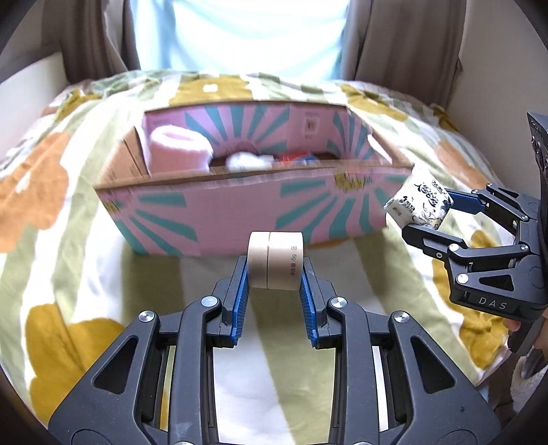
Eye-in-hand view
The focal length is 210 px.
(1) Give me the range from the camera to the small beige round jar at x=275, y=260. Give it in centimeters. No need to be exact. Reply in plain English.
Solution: Relative to the camera, the small beige round jar at x=275, y=260 sits at a depth of 10 centimeters.
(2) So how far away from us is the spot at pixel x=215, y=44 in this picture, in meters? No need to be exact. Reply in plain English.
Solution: Along the camera's viewing axis, the spot at pixel x=215, y=44 is 0.77 meters out.
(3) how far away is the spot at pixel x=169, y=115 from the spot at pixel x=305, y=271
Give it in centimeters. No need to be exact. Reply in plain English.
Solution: The straight-line distance between the spot at pixel x=305, y=271 and the spot at pixel x=169, y=115 is 28 centimeters.
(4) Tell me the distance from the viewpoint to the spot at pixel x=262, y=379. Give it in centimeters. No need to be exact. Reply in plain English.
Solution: From the viewpoint of this photo, the spot at pixel x=262, y=379 is 15 centimeters away.
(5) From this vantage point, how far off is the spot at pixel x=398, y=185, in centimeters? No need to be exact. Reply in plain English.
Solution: Relative to the camera, the spot at pixel x=398, y=185 sits at a depth of 20 centimeters.
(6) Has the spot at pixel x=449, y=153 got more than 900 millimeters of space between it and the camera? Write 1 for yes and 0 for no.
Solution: 0
